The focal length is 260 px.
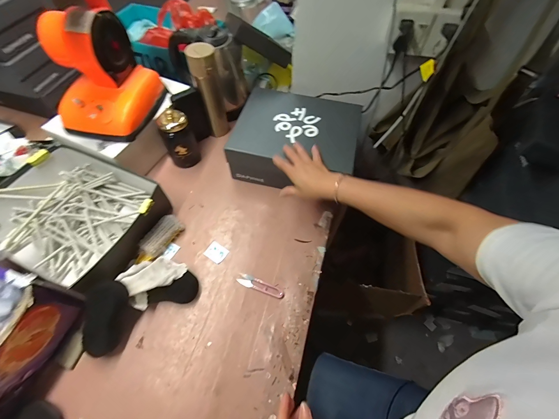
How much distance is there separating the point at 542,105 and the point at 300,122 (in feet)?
1.777

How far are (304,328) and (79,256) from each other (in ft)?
1.624

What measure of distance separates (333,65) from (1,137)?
86.7 centimetres

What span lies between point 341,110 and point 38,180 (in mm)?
765

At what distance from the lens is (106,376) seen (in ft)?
1.548

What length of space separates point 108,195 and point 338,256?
1.042 m

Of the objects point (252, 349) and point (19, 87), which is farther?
point (19, 87)

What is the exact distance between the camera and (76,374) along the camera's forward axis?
18.48 inches

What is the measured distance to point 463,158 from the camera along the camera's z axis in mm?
660

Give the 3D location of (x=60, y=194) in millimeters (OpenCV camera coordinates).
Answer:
(-541, -38, 652)

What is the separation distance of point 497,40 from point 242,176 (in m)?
0.636

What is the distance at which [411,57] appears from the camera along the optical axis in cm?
61.3

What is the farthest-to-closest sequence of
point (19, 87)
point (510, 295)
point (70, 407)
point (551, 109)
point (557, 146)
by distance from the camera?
point (19, 87)
point (551, 109)
point (557, 146)
point (70, 407)
point (510, 295)

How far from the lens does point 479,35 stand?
52.3 cm

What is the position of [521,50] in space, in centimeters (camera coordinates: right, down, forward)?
(53.3, -35.0, 58.0)

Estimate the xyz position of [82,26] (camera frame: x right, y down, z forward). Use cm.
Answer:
(-37.6, -35.0, 50.3)

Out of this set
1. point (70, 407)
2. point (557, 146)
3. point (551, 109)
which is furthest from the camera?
point (551, 109)

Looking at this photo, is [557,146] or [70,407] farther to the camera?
[557,146]

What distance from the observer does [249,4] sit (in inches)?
34.40

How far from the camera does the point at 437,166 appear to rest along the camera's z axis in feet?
2.331

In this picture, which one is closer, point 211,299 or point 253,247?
point 211,299

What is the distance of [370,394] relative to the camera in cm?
46.8

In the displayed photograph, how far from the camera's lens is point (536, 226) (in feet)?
0.950
